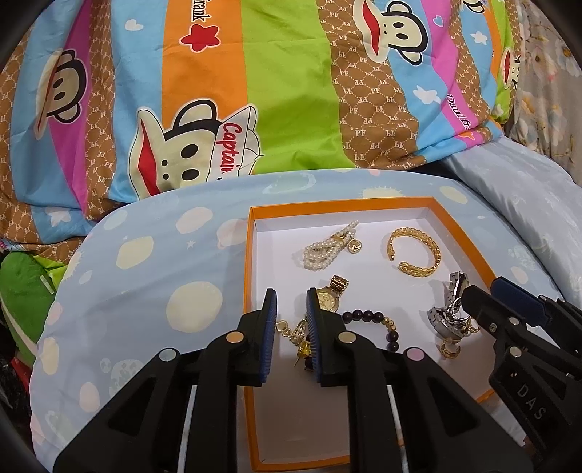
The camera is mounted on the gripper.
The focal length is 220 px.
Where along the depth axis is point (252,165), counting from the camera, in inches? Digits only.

12.0

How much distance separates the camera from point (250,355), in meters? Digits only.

0.071

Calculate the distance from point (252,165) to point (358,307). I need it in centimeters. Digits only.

23.7

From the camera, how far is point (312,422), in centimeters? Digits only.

10.1

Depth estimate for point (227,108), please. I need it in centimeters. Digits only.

28.7

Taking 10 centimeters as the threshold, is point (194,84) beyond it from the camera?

Yes.

